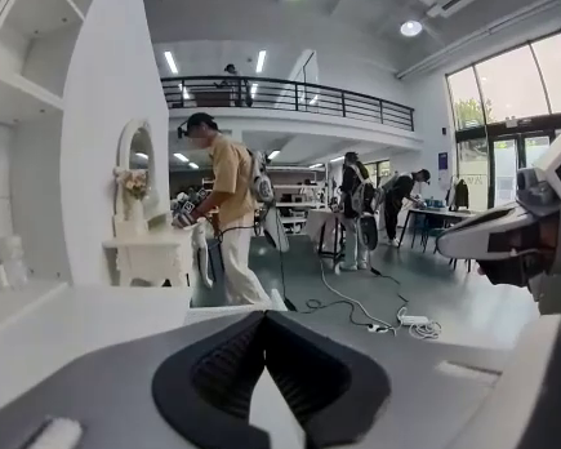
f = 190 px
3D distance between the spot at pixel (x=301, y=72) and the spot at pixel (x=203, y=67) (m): 2.75
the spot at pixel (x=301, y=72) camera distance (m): 4.59
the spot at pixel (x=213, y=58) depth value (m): 4.04
